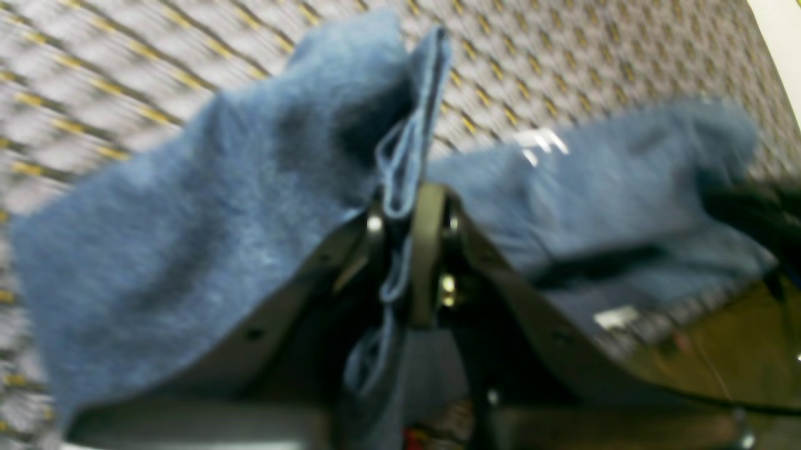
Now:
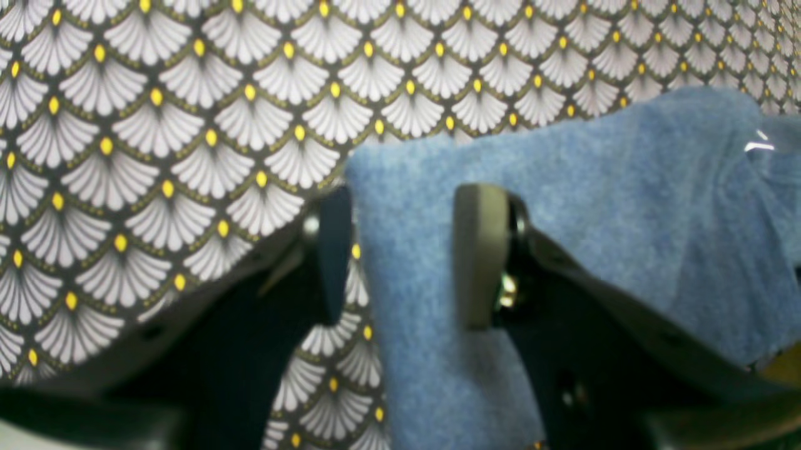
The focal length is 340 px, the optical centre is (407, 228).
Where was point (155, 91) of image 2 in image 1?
out of view
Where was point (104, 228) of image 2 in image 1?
out of view
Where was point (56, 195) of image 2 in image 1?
out of view
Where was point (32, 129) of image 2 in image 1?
out of view
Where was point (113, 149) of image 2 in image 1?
out of view
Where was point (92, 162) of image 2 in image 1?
out of view
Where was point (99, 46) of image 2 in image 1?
out of view
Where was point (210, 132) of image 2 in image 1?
out of view
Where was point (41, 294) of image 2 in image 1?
out of view
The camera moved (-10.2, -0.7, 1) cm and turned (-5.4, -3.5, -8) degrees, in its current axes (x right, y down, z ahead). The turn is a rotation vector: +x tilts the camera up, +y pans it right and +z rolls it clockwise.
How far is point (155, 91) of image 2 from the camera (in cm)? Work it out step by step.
Same point in image 1: out of view, so can't triangulate
Depth by eye ≈ 14.5 cm
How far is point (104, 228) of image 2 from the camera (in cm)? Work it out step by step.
Same point in image 1: out of view, so can't triangulate
Depth by eye ≈ 13.8 cm
